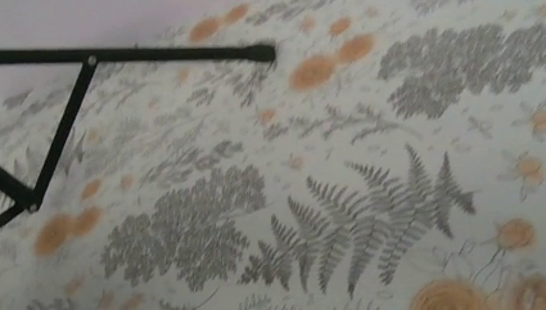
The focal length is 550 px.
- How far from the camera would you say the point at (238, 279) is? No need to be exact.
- 37 cm.
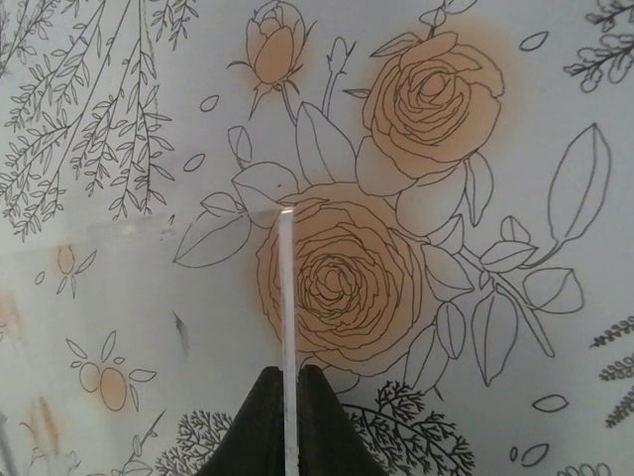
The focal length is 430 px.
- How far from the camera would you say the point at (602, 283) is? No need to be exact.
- 8 cm.
